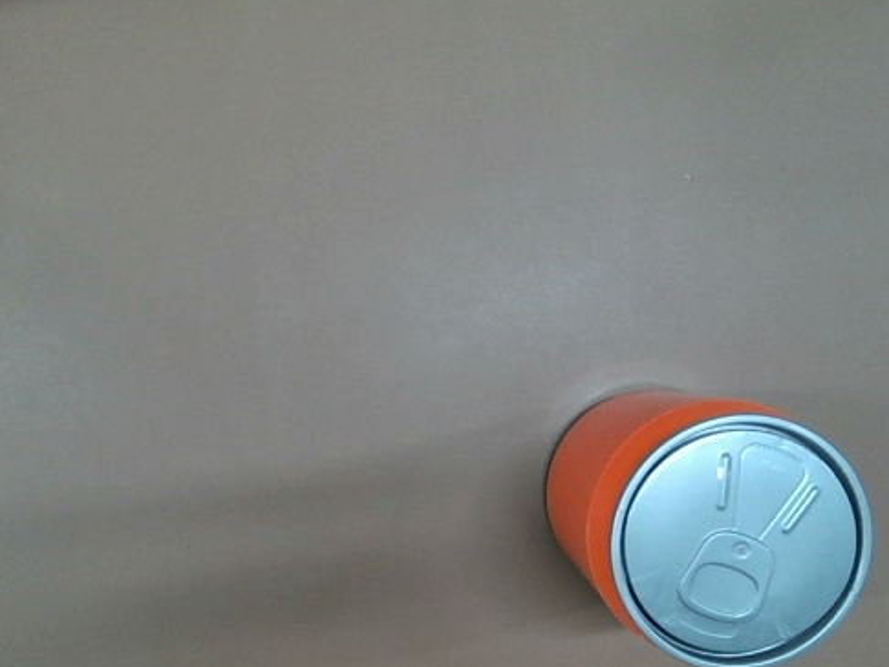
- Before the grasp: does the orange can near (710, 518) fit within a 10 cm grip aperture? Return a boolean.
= false
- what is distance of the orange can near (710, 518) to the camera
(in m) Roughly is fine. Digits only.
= 0.44
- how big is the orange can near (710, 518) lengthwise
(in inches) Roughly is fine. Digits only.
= 9
